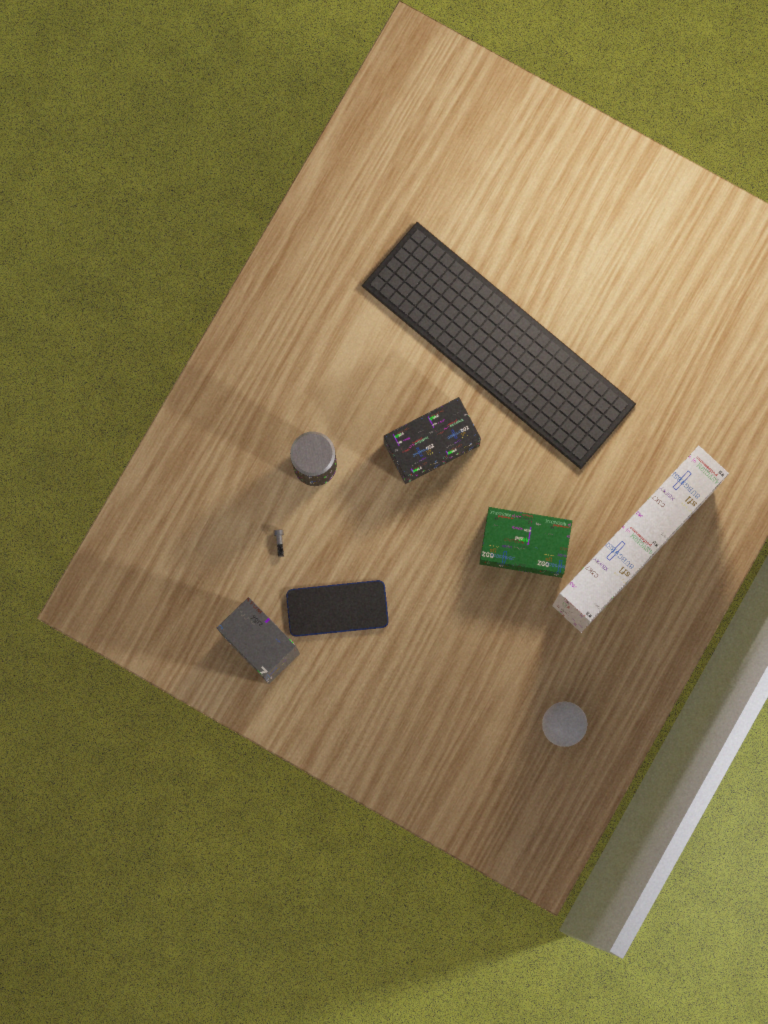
* **the can at (x=313, y=458) z-depth:** 4.14 meters
* **the box at (x=432, y=440) observed depth:** 4.18 meters
* **relative depth the spot at (x=640, y=787) wrt the spot at (x=621, y=476):** 0.73 meters
